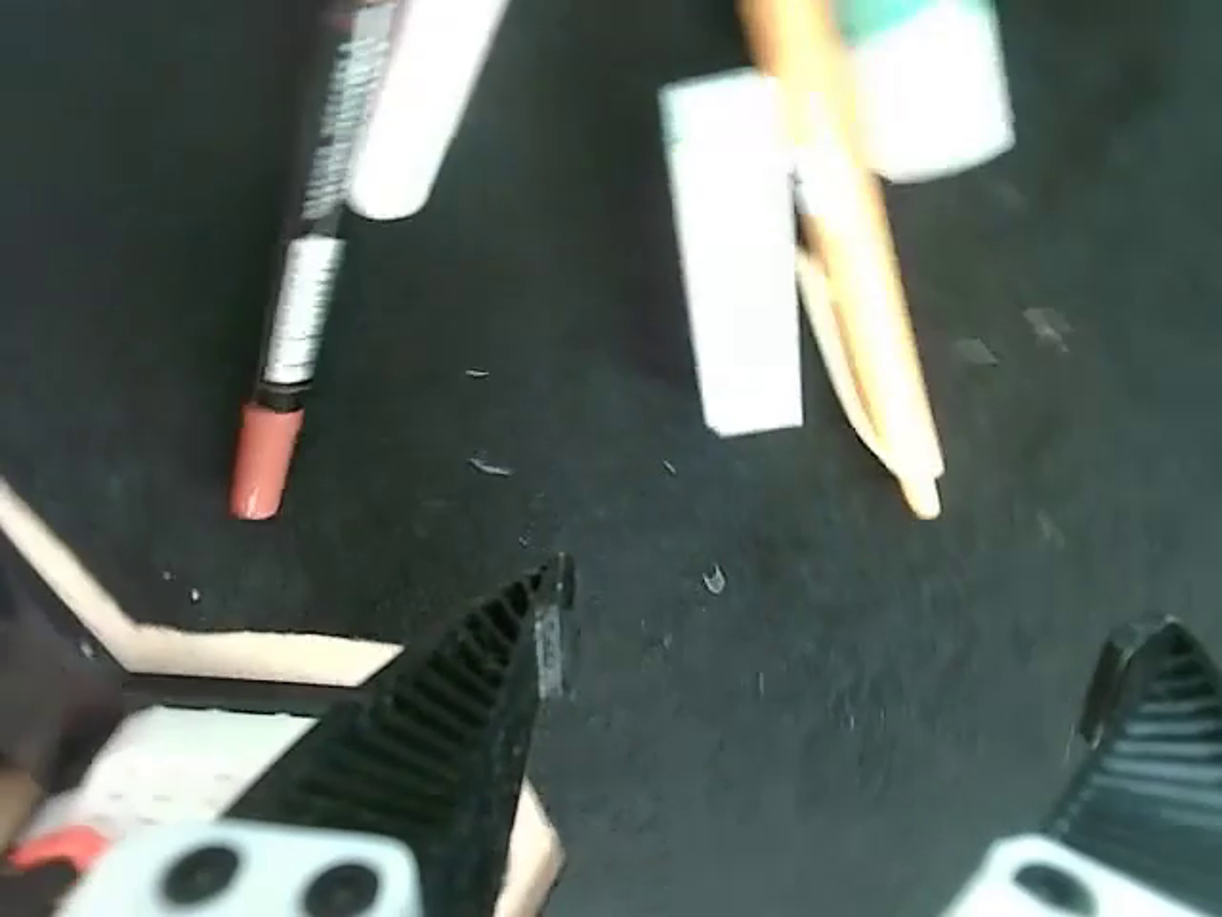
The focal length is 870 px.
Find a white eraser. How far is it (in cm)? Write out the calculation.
Location: (728, 151)
Opposite edges: (718, 75), (762, 431)
Size in the image = sqrt((762 - 718)^2 + (431 - 75)^2) = 359 px
True size ≈ 7.3 cm
Distance from the camera = focal length * true size / size in the image = 870 * 7.3 / 359 = 17.7 cm
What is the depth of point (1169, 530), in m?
0.208
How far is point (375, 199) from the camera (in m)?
0.168
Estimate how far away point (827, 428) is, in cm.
19.4
